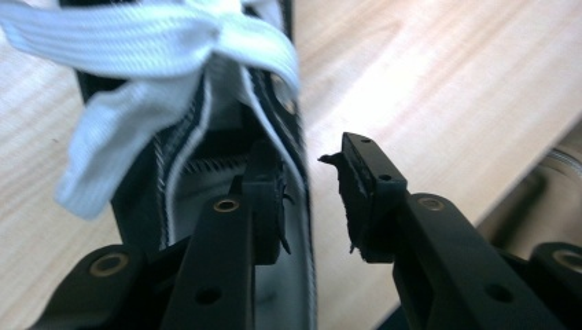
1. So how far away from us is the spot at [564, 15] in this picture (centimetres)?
About 18.2 cm
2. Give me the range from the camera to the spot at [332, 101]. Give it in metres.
About 0.152 m
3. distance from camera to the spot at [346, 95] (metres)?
About 0.154 m
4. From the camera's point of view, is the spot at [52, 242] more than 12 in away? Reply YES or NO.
NO
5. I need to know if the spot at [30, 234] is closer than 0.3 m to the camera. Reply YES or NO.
YES
